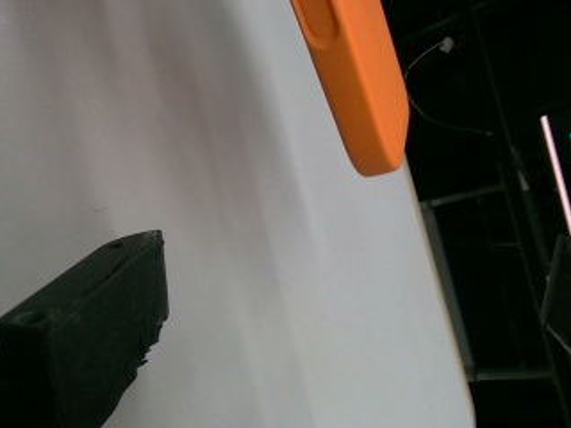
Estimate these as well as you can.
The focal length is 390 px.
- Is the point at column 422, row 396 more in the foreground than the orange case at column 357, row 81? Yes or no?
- no
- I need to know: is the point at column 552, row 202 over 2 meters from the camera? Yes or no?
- no
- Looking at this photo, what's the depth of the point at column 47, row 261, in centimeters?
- 11.8 centimeters
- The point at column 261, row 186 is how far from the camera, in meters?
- 0.210 meters
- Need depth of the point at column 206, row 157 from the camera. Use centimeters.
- 18.0 centimeters
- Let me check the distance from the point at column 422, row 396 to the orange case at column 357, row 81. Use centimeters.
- 31.7 centimeters
